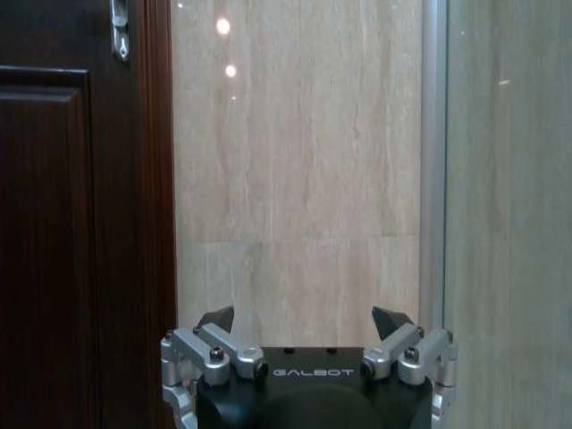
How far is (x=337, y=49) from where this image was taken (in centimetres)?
54.9

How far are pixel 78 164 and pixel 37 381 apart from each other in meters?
0.342

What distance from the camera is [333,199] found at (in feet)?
1.830

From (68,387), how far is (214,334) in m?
0.654

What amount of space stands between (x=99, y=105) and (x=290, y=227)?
425 mm

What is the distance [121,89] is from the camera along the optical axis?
586 mm

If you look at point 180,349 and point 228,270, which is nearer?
point 180,349

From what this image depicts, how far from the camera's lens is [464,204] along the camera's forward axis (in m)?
0.572

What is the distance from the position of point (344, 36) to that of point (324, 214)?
0.835 feet

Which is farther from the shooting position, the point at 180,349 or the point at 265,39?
the point at 265,39

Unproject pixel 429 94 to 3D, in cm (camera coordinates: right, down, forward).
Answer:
(26.9, -18.2, 56.2)

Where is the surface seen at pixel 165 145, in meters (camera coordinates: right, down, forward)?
(-0.212, -0.096, 0.496)

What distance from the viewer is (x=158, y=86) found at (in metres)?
0.495

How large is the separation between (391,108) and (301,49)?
0.630 ft

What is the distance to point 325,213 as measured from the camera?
0.556 metres

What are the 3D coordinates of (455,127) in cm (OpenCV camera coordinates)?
(31.2, -13.2, 55.0)

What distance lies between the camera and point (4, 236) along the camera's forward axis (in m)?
0.571

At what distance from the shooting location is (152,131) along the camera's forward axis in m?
0.497

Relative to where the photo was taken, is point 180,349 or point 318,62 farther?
point 318,62

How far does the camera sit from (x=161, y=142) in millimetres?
496

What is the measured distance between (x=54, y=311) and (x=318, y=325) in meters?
0.535
